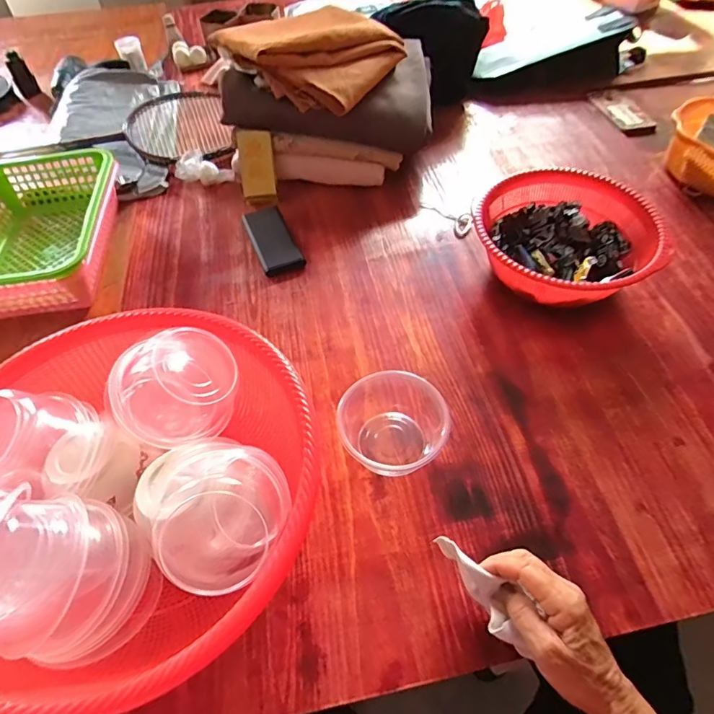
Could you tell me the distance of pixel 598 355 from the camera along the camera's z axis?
58.7 centimetres

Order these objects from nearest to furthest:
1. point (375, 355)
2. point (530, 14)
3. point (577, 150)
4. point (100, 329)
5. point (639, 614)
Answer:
point (639, 614), point (100, 329), point (375, 355), point (577, 150), point (530, 14)

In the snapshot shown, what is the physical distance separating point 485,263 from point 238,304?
36.3cm

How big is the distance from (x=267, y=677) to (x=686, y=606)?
38.3cm

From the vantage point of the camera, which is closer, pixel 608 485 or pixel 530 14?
pixel 608 485

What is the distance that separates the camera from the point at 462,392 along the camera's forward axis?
1.856ft

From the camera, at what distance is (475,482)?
50.1 centimetres

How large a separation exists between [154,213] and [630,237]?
748 mm

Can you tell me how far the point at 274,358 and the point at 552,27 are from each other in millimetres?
1022

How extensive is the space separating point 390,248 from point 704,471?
19.08 inches

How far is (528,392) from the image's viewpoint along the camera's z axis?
56.6cm

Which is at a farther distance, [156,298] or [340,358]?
[156,298]

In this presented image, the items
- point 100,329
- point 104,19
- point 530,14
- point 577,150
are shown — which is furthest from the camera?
point 104,19

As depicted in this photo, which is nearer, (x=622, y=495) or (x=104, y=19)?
(x=622, y=495)

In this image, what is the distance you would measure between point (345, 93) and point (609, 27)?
0.611 meters

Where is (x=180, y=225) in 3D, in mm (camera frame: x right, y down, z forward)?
(-293, -219, 777)

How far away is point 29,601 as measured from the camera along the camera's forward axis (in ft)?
1.111

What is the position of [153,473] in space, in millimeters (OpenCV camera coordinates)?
(-182, 104, 417)

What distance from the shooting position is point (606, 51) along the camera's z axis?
0.940 meters

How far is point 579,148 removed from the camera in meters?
0.855

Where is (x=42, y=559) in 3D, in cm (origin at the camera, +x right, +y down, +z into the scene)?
(-23.1, 14.8, 34.3)

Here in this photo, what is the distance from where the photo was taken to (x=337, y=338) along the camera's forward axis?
62.2 cm

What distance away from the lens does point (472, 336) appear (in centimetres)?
61.4
